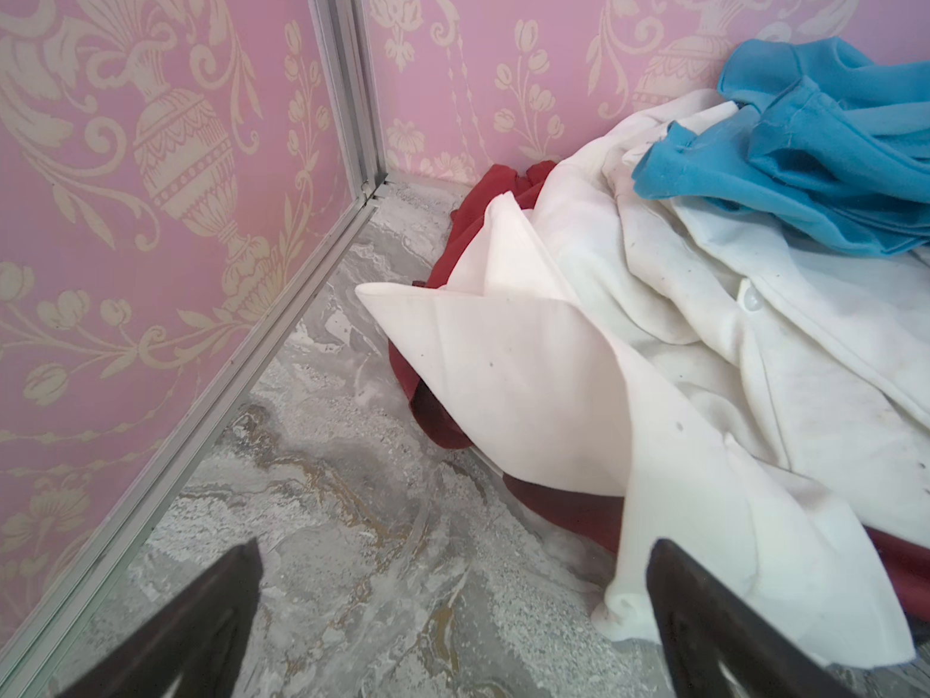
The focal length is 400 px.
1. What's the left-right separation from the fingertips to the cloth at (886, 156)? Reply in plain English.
The horizontal offset in the image from the tool tip to the cloth at (886, 156) is 7.8 inches right.
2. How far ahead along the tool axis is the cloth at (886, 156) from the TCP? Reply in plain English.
The fingertips would come level with the cloth at (886, 156) after a forward move of 5.2 inches.
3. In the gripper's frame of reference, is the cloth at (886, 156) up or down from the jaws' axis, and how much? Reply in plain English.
The up/down move of the end effector in its own frame that lines it up with the cloth at (886, 156) is 2.9 inches up.
